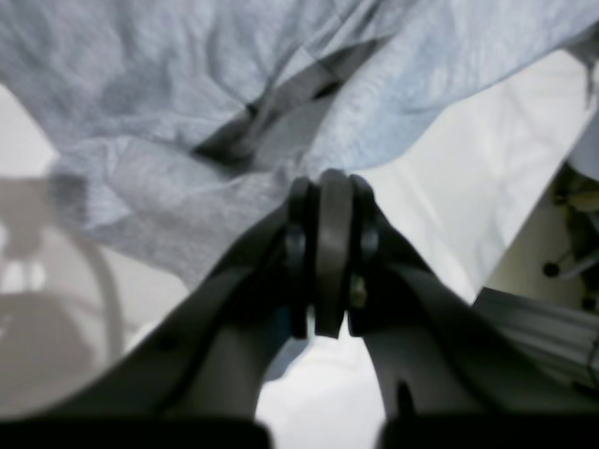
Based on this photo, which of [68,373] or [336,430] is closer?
[68,373]

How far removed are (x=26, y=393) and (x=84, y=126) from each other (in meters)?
0.190

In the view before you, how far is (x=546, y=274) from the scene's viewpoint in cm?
173.6

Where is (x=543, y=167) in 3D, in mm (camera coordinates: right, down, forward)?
(324, -76, 487)

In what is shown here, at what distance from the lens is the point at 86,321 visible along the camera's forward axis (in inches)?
11.39

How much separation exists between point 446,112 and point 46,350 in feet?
1.368

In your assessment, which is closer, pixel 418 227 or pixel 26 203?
pixel 26 203

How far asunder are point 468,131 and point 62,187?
390mm

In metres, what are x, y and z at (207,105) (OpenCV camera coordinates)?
(-0.067, -0.086, 0.282)

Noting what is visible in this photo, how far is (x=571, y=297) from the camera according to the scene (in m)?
1.832

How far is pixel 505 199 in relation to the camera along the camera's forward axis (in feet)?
1.499

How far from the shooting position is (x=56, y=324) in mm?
281

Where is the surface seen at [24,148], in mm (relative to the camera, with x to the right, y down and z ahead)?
(-183, -51, 265)

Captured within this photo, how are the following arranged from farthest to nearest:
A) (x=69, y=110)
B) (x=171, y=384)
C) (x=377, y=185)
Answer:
(x=377, y=185), (x=69, y=110), (x=171, y=384)

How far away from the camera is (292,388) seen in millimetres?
368

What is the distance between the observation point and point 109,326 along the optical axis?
0.971ft

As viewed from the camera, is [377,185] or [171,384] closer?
[171,384]

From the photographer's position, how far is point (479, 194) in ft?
1.428

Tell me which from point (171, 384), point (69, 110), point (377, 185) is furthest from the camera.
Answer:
point (377, 185)

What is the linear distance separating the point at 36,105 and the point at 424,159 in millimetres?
334

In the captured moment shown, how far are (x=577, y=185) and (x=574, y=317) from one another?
1372mm

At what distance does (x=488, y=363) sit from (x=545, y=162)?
1.750 ft

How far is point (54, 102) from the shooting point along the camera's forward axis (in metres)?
0.257
